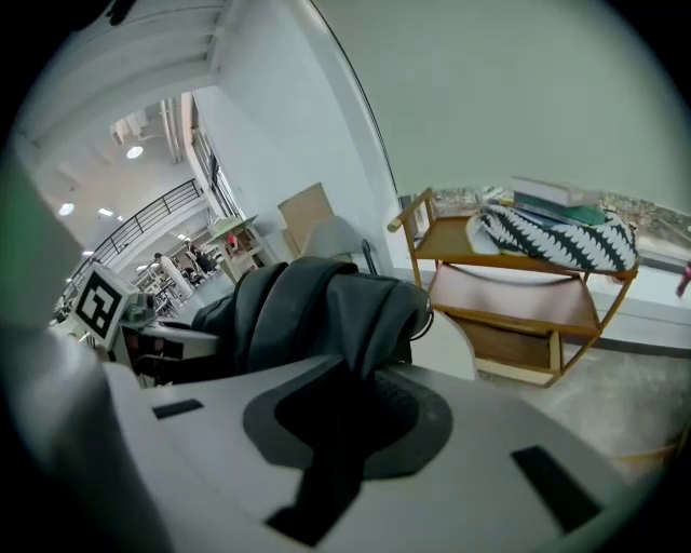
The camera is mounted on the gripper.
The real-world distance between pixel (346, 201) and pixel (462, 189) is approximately 642 millimeters.
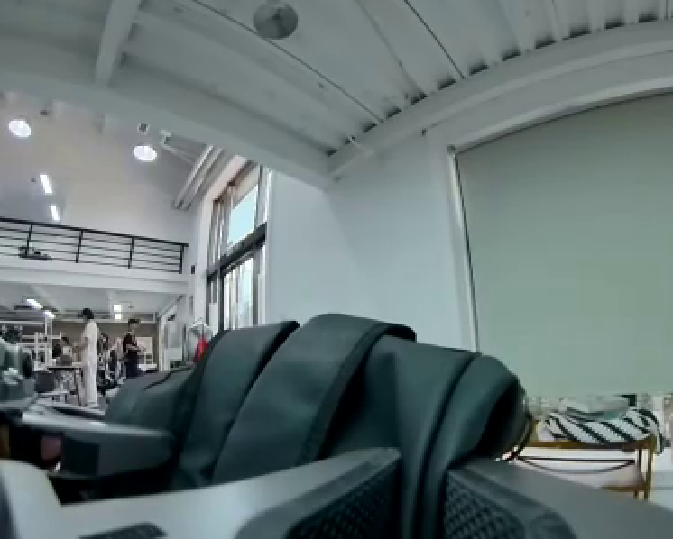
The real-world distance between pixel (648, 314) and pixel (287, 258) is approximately 3168 millimeters.
